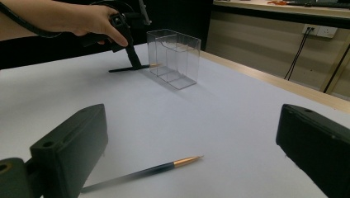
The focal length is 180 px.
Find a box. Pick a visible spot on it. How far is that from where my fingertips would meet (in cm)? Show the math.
Where the fingertips would meet: pixel (189, 109), depth ≈ 11.2 cm
Box: pixel (175, 58), depth ≈ 35.9 cm
Forward = object depth − fingertip depth = 35.9 − 11.2 = 24.7 cm
Right of the fingertips ≈ -0.7 cm
Down from the fingertips ≈ -8.8 cm
Straight-line distance = √(forward² + right² + down²) = √(24.7² + (-0.7)² + (-8.8)²) = 26.2 cm
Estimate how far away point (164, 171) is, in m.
0.22
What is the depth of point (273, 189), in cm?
20.4
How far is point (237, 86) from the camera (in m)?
0.41
